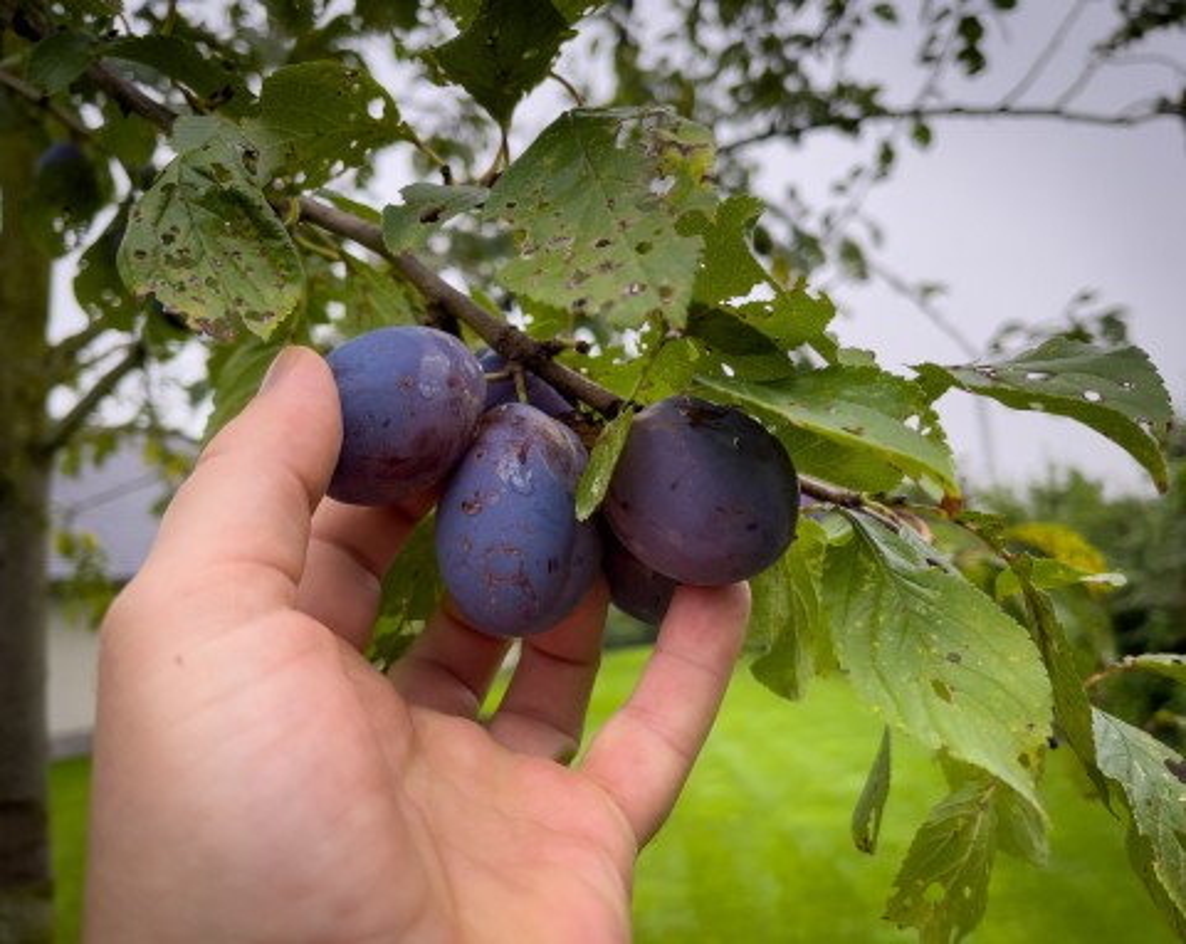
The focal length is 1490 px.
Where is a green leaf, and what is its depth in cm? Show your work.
Location: (937, 656)
Opposite edges: (833, 544), (1038, 806)
Size in the image = sqrt((1038 - 833)**2 + (806 - 544)**2) = 333 px
True size ~ 6.6 cm
Distance = focal length * true size / size in the image = 1490 * 6.6 / 333 = 29.5 cm
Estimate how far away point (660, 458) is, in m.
0.305
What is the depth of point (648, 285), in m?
0.261
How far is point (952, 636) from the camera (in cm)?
29.7
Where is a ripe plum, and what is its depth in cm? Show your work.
Location: (517, 525)
Opposite edges: (512, 633), (522, 404)
Size in the image = sqrt((522 - 512)**2 + (633 - 404)**2) = 229 px
True size ~ 4.9 cm
Distance = focal length * true size / size in the image = 1490 * 4.9 / 229 = 31.9 cm
